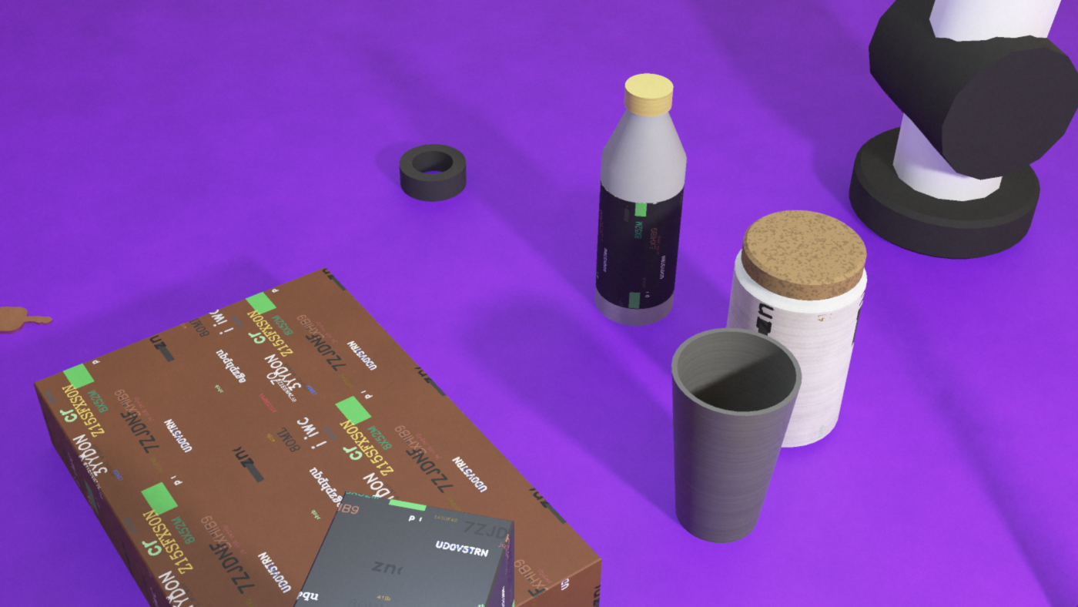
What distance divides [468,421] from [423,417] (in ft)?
0.088

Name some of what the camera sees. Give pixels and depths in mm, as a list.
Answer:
- bottle (640, 207): 874 mm

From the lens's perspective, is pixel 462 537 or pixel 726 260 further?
pixel 726 260

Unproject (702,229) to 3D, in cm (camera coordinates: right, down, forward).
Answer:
(12.3, -5.5, 102.4)

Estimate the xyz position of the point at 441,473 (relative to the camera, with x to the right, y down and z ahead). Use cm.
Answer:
(-5.4, 9.5, 75.8)

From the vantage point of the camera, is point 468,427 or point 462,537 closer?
point 462,537

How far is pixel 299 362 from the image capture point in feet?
2.715

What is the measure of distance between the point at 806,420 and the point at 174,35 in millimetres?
721

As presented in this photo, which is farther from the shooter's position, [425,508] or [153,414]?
[153,414]

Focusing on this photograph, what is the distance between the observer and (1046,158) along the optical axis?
3.622 ft

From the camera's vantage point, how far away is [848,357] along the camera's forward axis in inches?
32.19

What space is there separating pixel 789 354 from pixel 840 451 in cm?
13.0

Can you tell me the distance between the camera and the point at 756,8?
1.297m

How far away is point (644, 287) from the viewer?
916mm

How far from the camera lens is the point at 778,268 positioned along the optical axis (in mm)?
771

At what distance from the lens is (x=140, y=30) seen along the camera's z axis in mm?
1252

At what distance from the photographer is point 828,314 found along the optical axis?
775 mm

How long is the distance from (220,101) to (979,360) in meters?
0.652
